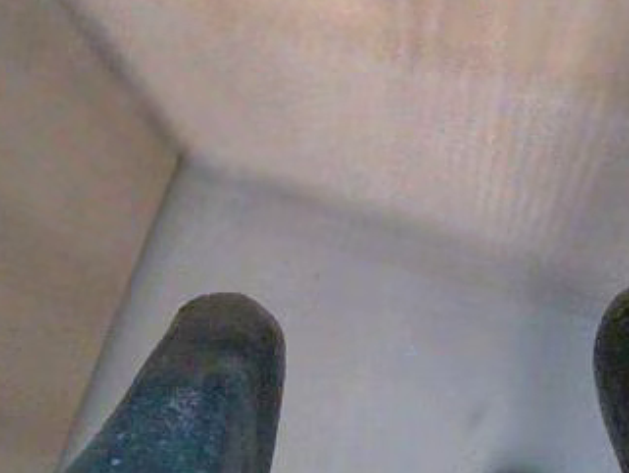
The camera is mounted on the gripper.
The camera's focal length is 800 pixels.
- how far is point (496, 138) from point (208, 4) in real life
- 6.5 inches
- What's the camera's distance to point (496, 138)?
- 16.8 inches
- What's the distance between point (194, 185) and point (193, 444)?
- 25.5 inches
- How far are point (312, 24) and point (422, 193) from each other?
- 7.2 inches
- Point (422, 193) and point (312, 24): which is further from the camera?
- point (422, 193)
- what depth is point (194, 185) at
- 27.7 inches
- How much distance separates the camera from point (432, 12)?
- 13.7 inches
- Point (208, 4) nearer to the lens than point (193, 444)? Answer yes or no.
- no
